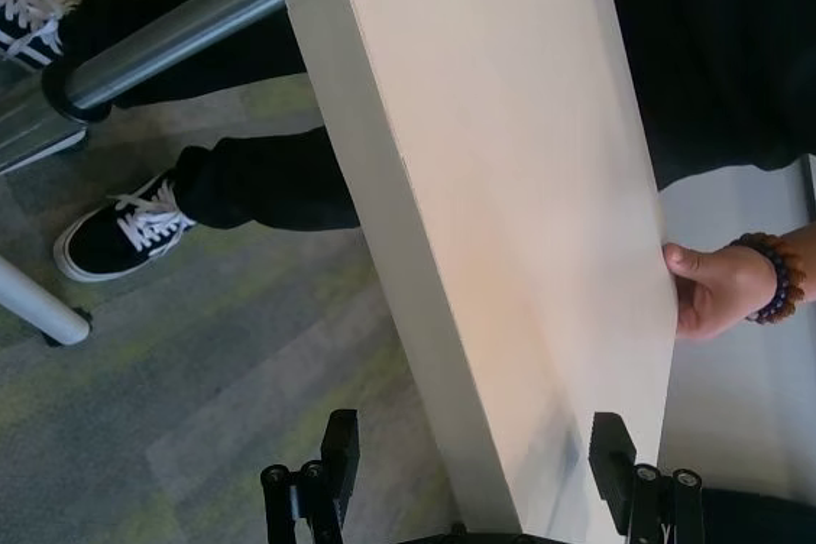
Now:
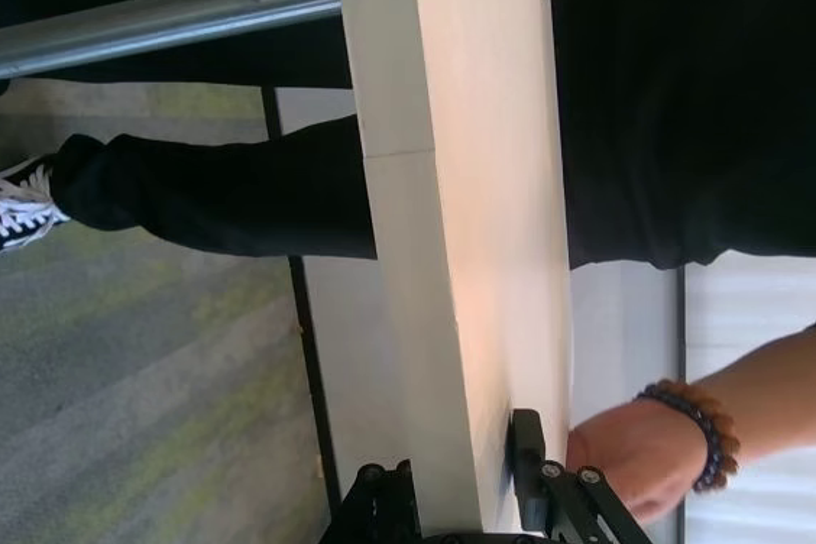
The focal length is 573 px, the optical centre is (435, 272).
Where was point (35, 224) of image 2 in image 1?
[169, 232]
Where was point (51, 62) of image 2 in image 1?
[135, 77]
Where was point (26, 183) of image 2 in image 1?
[156, 197]
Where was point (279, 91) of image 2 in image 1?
hidden
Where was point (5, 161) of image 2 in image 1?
[137, 182]
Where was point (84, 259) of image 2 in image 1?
[215, 258]
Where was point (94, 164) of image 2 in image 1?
[206, 169]
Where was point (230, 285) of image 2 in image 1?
[346, 264]
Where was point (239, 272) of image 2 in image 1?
[352, 250]
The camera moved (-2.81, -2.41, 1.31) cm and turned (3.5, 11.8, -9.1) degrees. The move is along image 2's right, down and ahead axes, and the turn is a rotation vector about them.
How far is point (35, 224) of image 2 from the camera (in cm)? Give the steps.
In image 1: (169, 232)
Lens distortion: small
With the camera's turn undone = (169, 232) rotated by (-3.5, -11.8, 9.1) degrees = (19, 207)
Parallax in y = 207 − 224 = -17 px
Pixels from centre = 207 − 272 = -65 px
Depth = (focal length × move down − pixels from centre × move ahead) ÷ parallax = (573 × (-2.41) − (-65) × 1.31) ÷ (-17) = (-1380.93 − (-85.15)) ÷ (-17) = -1295.78 ÷ (-17) = 76.2 cm
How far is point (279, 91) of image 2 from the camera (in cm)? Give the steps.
In image 1: hidden, so can't triangulate
Estimated depth ≈ 150.6 cm
